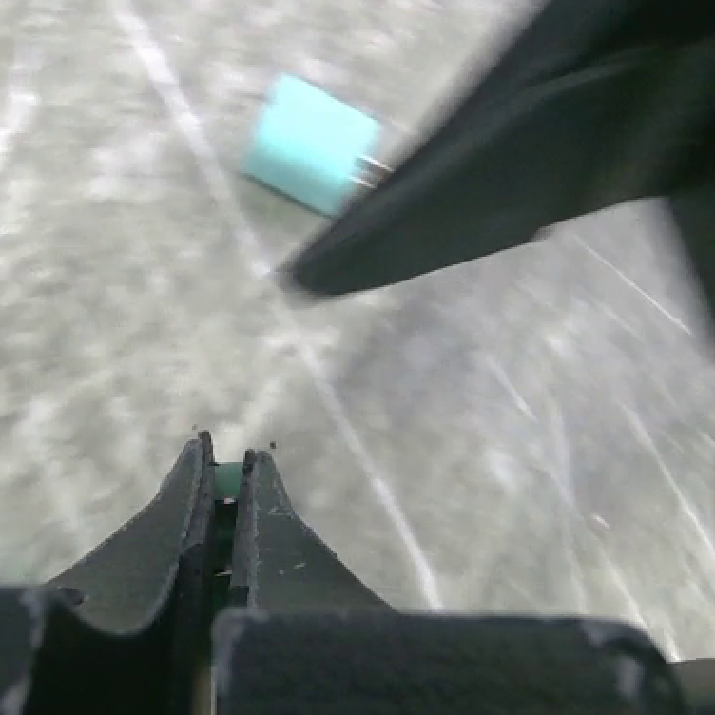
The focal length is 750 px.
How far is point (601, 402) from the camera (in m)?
0.321
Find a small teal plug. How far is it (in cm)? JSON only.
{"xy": [318, 143], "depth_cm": 28.9}
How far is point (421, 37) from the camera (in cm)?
36.4
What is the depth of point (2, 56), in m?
0.293
